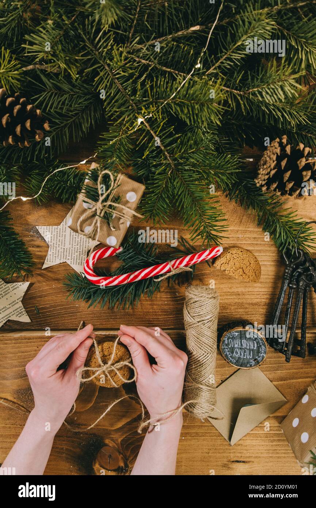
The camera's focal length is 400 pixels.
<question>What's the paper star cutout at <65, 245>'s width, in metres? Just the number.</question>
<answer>0.074</answer>
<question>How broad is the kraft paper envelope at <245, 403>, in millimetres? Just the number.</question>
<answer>90</answer>
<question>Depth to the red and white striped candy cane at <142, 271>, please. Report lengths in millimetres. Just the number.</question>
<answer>457</answer>
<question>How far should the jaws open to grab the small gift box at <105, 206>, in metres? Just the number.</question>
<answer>0.074</answer>
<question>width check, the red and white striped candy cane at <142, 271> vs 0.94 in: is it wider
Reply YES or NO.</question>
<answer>YES</answer>
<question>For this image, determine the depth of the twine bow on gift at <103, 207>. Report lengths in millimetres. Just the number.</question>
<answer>427</answer>
